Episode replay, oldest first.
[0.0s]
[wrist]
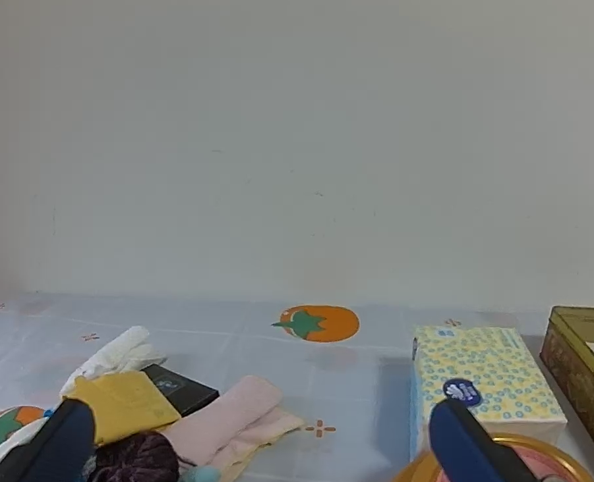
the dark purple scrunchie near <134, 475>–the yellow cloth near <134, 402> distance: 5.9 cm
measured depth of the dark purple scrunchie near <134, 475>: 16.0 cm
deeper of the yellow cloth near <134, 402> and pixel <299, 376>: Pixel <299, 376>
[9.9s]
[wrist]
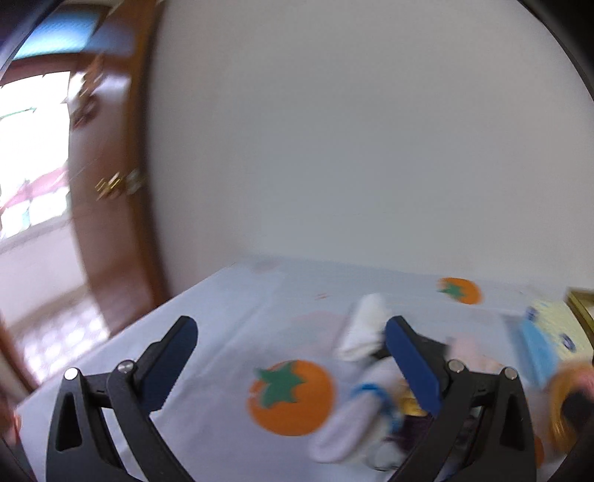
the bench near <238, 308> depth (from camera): 31.9 cm
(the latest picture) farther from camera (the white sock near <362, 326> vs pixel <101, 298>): Pixel <101, 298>
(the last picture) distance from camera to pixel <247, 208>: 49.3 cm
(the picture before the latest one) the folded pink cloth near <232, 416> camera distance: 23.9 cm
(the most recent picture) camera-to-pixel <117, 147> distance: 42.7 cm
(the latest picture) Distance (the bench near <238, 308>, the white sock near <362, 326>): 18.0 cm
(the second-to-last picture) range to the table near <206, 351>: 37.0 cm
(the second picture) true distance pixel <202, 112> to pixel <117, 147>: 25.7 cm
